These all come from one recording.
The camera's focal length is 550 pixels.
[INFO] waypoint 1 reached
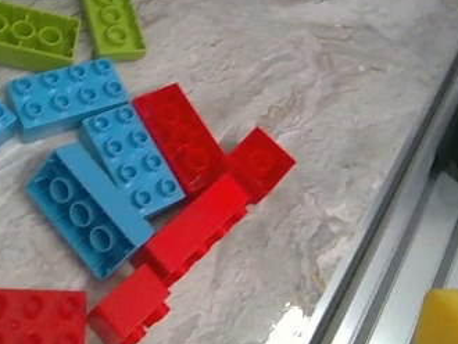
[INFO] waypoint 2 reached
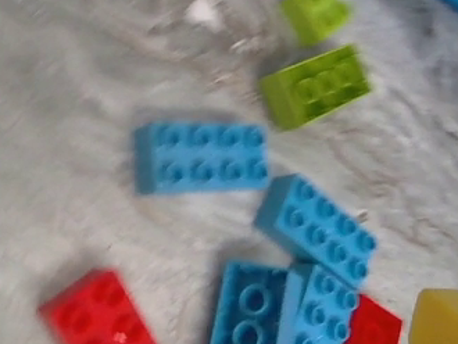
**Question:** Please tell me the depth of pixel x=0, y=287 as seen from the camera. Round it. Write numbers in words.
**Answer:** Eight inches.

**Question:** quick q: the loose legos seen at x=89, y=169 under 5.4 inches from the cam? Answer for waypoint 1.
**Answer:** Nope.

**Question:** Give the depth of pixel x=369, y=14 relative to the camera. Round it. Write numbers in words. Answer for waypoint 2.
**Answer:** Fifteen inches.

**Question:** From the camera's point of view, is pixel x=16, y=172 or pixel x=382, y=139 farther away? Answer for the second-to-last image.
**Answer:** Pixel x=382, y=139.

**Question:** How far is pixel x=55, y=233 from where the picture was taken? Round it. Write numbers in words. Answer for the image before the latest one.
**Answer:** Eleven inches.

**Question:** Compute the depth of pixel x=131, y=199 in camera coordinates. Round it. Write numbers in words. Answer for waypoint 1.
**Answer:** Eleven inches.

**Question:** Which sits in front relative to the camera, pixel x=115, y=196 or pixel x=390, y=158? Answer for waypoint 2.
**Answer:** Pixel x=115, y=196.

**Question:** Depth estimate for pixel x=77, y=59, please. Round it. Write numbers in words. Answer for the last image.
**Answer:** Ten inches.

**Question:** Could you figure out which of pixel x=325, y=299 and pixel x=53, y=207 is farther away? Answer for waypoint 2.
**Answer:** Pixel x=325, y=299.

